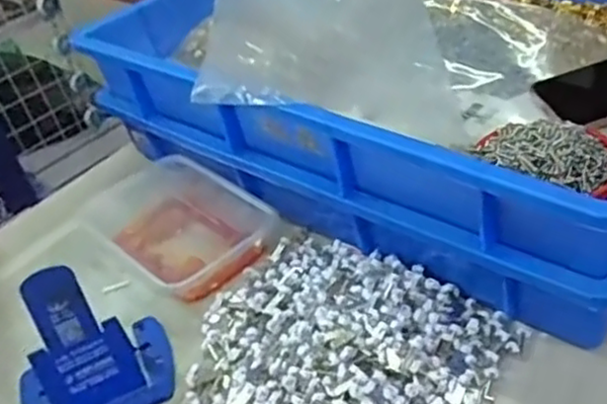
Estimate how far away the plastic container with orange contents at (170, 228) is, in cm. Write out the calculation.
Opposite edges: (129, 177), (241, 272)
Real size ≈ 13.2 cm
Size in the image = sqrt((241 - 129)^2 + (272 - 177)^2) = 147 px
Focal length ≈ 700 px
Distance = focal length * real size / size in the image = 700 * 13.2 / 147 = 62.9 cm
